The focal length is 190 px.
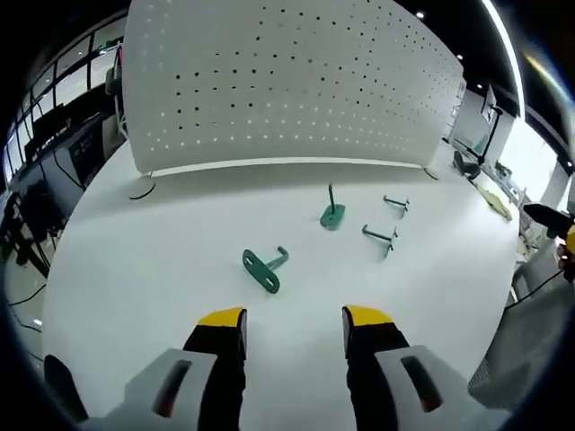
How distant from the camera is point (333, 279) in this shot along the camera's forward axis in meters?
0.172

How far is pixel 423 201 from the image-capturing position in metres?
0.311

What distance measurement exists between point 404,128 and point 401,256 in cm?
30.8

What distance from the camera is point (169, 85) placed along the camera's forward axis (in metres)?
0.164

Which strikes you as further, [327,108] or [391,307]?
[327,108]

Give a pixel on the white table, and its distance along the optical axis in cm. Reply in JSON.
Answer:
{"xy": [162, 260], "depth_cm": 15.5}

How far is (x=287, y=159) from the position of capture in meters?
0.317

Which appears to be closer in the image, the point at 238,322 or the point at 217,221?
the point at 238,322

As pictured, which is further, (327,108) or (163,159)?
(327,108)

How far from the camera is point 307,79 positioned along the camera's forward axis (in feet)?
0.730

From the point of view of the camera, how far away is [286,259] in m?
0.180

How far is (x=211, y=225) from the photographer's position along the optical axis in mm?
198

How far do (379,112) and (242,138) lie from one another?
0.259m

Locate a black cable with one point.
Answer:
(144, 196)

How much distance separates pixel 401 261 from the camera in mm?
197

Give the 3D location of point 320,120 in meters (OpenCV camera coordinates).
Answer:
(0.047, -0.164, 0.281)

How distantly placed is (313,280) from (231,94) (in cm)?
25.2

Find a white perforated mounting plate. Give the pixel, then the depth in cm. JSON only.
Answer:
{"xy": [287, 81], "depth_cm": 21.8}

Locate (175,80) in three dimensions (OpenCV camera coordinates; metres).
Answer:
(-0.152, -0.183, 0.162)

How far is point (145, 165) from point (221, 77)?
0.177m
